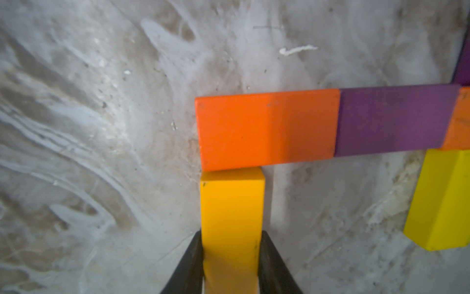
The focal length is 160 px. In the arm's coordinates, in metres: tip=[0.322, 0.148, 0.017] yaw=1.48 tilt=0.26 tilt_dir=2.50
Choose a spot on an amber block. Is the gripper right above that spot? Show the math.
Amber block: pixel (231, 208)
Going straight down, the gripper lands at: (232, 239)
Gap right in the picture ~ -0.002 m
Gap up in the picture ~ 0.027 m
Picture right, in the arm's axes = (cos(yaw), sin(yaw)) = (cos(1.48), sin(1.48)) = (0.091, 0.996)
Picture up, in the arm's axes = (-sin(yaw), cos(yaw)) = (-0.996, 0.091)
Move = gap right * picture right + gap up * picture up = -0.002 * (0.091, 0.996) + 0.027 * (-0.996, 0.091) = (-0.027, 0.000) m
Goal = tip + move = (0.322, 0.148) + (-0.027, 0.000) = (0.295, 0.148) m
Length of the move = sqrt((-0.027)**2 + 0.000**2) = 0.027 m
Lined up (within 0.02 m)? 0.027 >= 0.02, so no
